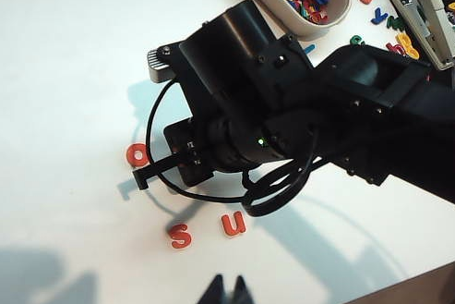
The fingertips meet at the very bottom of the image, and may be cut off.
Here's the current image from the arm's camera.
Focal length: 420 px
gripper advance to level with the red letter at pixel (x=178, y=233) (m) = 0.253
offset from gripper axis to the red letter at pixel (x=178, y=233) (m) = 0.085 left, 0.225 down
